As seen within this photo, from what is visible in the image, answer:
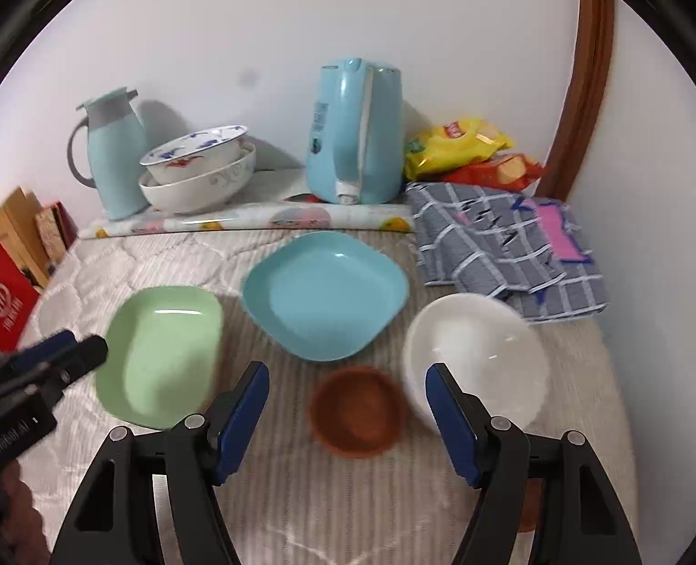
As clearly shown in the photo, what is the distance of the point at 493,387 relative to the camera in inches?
8.13

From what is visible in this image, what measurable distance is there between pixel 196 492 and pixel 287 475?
0.543 ft

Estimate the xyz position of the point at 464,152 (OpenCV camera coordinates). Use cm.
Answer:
(17.5, -19.8, 36.5)

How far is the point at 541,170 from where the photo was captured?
33.7 cm

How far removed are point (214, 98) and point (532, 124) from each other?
60.7 centimetres

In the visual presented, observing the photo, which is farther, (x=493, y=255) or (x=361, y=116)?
(x=493, y=255)

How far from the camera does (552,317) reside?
27.7cm

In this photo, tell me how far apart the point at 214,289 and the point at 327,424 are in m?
0.200

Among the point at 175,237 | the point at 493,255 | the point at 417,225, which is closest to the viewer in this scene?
the point at 493,255

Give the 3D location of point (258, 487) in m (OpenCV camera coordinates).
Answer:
(-0.070, 0.158, 0.166)

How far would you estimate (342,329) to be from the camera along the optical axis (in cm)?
26.1

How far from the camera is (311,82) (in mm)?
382

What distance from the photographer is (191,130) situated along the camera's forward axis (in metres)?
0.421

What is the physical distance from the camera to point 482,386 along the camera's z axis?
0.692ft

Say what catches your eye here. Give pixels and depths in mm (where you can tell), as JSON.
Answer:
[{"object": "pale blue thermos jug", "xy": [115, 152]}, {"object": "blue electric kettle", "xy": [356, 134], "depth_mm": 264}, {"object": "checked cloth", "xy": [501, 247], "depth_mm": 299}]

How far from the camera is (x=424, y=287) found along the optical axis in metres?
0.306

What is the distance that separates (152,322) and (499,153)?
52.7cm

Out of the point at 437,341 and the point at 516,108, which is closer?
the point at 437,341
